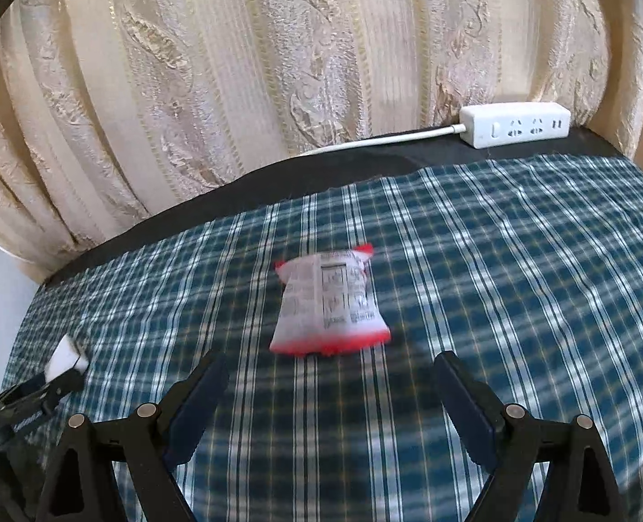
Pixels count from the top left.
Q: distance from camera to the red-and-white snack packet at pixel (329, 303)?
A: Depth: 14.8 cm.
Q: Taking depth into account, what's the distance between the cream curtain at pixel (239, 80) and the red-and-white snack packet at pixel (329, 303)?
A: Around 24.8 cm.
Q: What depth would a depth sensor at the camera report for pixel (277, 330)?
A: About 14.9 cm from the camera.
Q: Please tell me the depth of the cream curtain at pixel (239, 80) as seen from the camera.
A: The depth is 23.8 cm.
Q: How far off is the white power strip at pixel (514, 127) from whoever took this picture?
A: Close to 24.4 cm.
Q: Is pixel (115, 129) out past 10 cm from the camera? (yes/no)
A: Yes.
